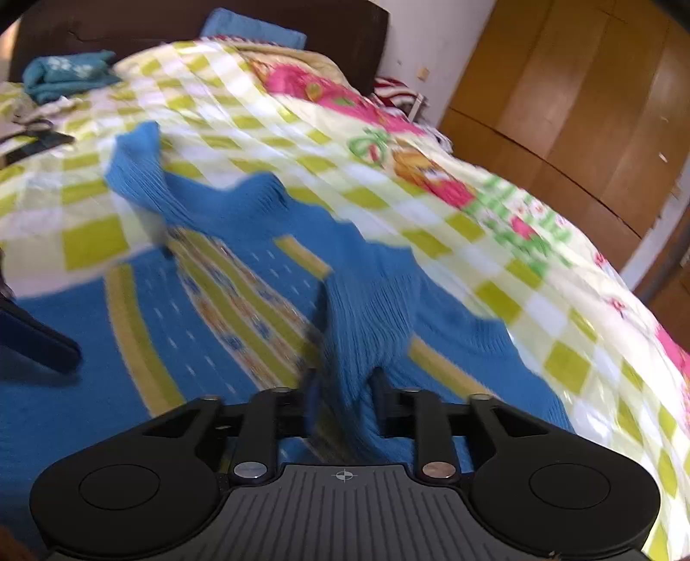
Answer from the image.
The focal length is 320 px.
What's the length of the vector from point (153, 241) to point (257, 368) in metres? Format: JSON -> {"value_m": 0.137}
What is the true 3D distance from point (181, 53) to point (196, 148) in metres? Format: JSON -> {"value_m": 0.573}
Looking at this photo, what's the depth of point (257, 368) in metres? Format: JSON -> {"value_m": 0.179}
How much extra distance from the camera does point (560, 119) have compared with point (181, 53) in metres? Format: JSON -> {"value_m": 0.874}
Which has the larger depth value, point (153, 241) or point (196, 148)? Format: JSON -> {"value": "point (196, 148)"}
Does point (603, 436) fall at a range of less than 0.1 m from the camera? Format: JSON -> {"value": false}
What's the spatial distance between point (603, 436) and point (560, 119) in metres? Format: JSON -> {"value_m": 2.125}
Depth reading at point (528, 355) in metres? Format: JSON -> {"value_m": 0.288}
